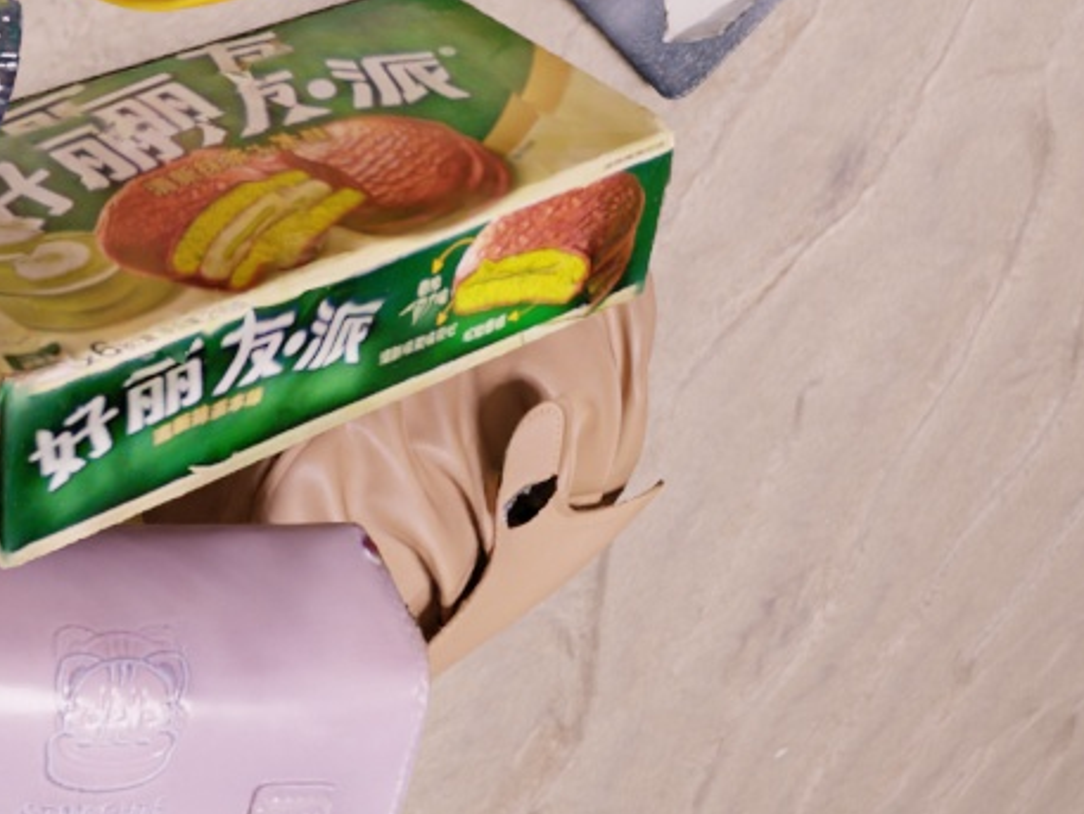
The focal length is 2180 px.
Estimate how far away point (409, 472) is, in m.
0.690
